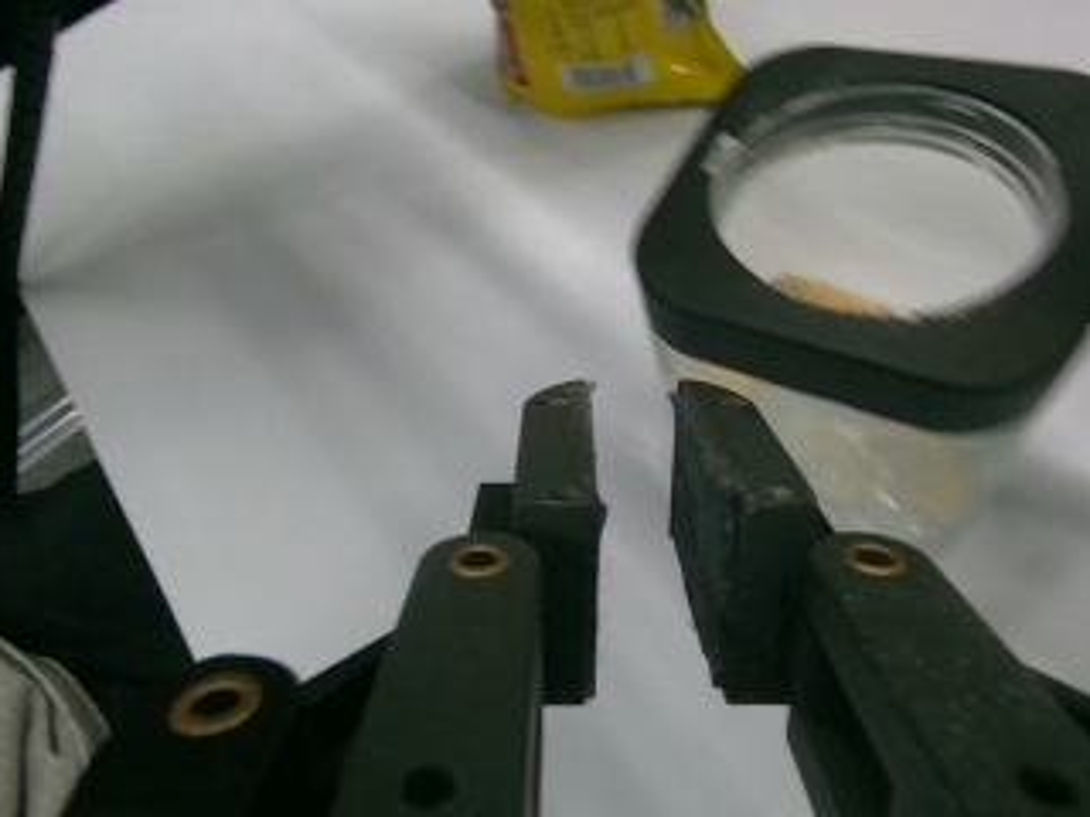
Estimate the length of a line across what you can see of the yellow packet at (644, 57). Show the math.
Real size ≈ 8.6 cm
Edge pixels: (499, 57), (734, 57)
Size in the image = 734 − 499 = 235 px
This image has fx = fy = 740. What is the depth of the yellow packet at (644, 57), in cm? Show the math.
Depth = focal length × real size ÷ size in the image = 740 × 8.6 ÷ 235 = 27.1 cm
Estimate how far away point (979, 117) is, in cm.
13.5
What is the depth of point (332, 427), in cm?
23.8
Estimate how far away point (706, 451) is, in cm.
8.6
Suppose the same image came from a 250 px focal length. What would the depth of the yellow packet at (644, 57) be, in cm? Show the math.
Depth = focal length × real size ÷ size in the image = 250 × 8.6 ÷ 235 = 9.1 cm
